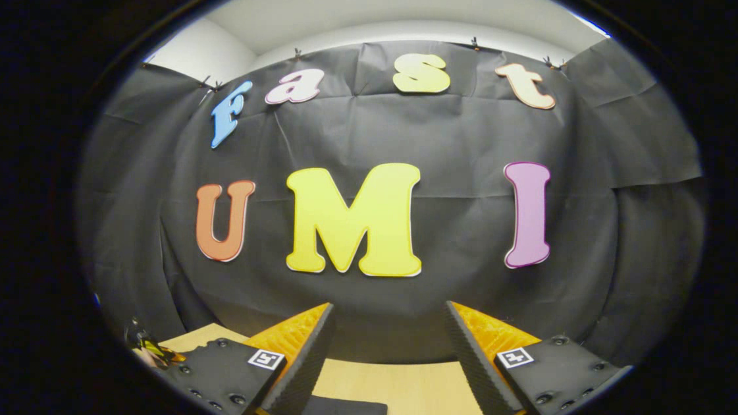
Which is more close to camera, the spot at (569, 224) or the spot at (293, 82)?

spot at (569, 224)

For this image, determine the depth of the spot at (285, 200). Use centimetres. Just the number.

60.9

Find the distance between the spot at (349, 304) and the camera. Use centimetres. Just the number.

53.2

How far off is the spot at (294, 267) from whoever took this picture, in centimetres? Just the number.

56.8

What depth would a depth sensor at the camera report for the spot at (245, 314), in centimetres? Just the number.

57.8

